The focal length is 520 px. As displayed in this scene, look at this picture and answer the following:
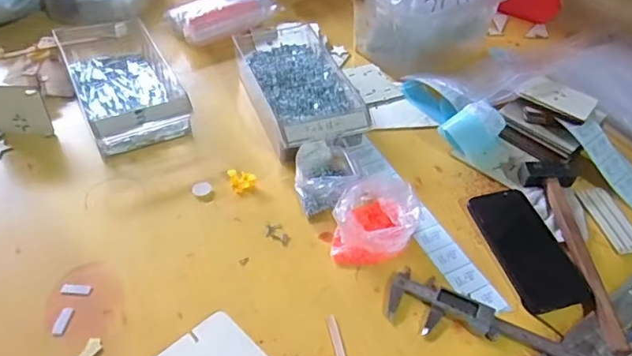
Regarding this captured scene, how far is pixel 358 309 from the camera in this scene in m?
0.537

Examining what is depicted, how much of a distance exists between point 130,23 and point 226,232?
451mm

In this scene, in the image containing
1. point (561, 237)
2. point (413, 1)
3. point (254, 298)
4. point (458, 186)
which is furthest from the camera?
point (413, 1)

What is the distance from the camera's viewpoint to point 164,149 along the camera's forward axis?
2.352ft

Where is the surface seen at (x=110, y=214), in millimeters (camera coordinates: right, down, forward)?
(-237, 42, 623)

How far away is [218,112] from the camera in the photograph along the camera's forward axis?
782 millimetres

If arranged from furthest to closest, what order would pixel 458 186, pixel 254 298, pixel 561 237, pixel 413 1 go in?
pixel 413 1 > pixel 458 186 > pixel 561 237 > pixel 254 298

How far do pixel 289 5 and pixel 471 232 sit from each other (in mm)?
691

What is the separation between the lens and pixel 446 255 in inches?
23.21

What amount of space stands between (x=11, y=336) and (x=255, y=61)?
477mm

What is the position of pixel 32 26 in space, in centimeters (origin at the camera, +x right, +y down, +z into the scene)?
(-51.8, -27.9, 99.5)

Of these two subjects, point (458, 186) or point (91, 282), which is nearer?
point (91, 282)

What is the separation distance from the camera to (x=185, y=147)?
0.722m

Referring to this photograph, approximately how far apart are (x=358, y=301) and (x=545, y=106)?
375mm

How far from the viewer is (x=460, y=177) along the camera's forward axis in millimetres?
691

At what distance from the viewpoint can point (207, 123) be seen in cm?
76.0

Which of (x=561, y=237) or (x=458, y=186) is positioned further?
(x=458, y=186)

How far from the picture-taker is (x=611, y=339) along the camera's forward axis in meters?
0.521

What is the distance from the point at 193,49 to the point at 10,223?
1.281 ft

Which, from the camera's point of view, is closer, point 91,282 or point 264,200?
point 91,282

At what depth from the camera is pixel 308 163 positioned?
2.146ft

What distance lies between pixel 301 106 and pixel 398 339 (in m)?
0.353

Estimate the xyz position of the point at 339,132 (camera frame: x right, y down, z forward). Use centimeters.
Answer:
(3.1, -5.8, 65.4)
